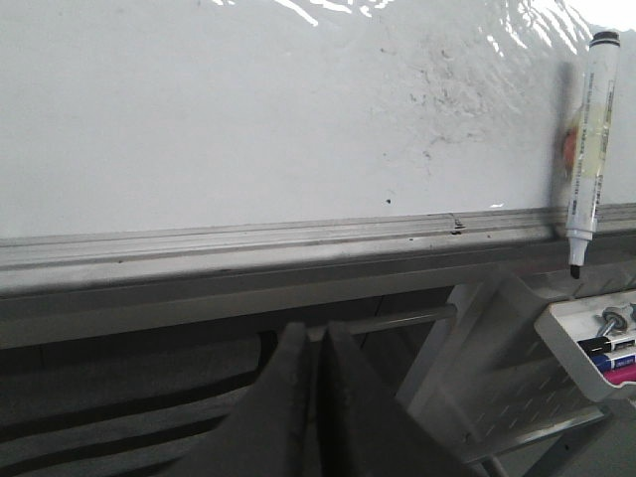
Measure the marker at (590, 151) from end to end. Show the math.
Actual size ≈ 14.1 cm
Endpoints: (573, 277), (607, 31)
Apparent size = √((607 − 573)² + (277 − 31)²) = 248 px
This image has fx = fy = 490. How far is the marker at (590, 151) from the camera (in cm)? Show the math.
Distance from the camera = focal length × actual size ÷ apparent size = 490 × 14.1 ÷ 248 = 27.9 cm
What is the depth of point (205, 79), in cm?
20.2
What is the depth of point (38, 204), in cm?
17.6
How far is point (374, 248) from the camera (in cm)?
23.2
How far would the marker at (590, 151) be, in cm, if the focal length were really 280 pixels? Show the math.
Distance from the camera = focal length × actual size ÷ apparent size = 280 × 14.1 ÷ 248 = 15.9 cm
